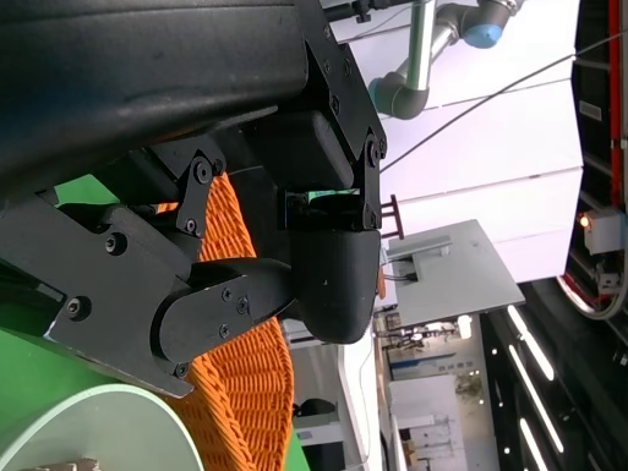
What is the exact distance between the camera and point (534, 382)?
17.947 feet

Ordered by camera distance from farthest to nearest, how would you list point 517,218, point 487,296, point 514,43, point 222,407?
point 517,218
point 514,43
point 487,296
point 222,407

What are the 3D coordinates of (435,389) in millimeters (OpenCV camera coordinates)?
(1360, 1727, 5391)

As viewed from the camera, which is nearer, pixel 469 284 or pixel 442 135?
pixel 469 284

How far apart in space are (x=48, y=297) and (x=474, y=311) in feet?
4.550

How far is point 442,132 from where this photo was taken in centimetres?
200.7

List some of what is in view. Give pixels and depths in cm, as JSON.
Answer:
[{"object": "basket", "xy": [240, 396], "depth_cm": 52.8}]

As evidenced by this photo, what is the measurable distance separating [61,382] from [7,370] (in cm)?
4.5

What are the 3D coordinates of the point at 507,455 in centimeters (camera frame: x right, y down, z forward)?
(224.2, 255.2, 554.7)

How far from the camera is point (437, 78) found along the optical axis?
1929 millimetres

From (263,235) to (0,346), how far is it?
0.725 m

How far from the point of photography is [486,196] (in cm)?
207.9

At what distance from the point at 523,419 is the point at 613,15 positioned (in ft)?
14.074

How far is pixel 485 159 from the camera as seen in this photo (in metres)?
2.017

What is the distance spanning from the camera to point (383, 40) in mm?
1824

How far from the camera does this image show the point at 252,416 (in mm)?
510

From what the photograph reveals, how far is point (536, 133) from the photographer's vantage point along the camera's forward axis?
1.988 meters

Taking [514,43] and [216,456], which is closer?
[216,456]
